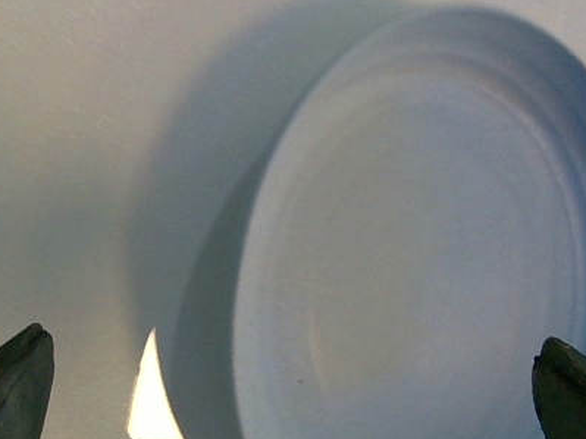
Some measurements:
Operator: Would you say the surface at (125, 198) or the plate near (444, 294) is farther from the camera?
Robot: The plate near (444, 294).
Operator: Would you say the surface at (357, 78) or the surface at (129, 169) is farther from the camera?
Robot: The surface at (357, 78).
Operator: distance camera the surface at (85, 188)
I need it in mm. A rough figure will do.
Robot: 168 mm.
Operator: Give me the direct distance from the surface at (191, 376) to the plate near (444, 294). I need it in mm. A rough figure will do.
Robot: 103 mm.
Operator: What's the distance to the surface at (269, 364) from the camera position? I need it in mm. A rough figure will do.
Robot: 189 mm.
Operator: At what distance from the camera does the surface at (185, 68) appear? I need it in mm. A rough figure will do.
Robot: 187 mm.
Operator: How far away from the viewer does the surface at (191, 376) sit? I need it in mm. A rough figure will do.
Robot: 177 mm.
